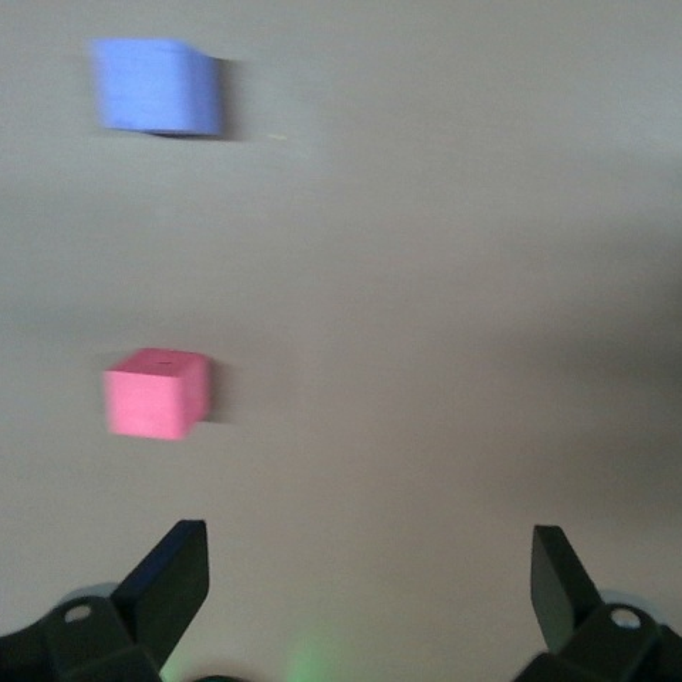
quick one: wrist camera frame, up or down for the fingers to point at the purple-blue cube at [159, 88]
up
Align with the red-pink cube at [155, 391]: left or right?
left
teleop check: sideways distance from claw to the purple-blue cube at [159, 88], in cm?
16.3 to the left
Along the tool's pointing axis, how far past the tip is the red-pink cube at [155, 391], in cm? Leave out the unit.
29.7
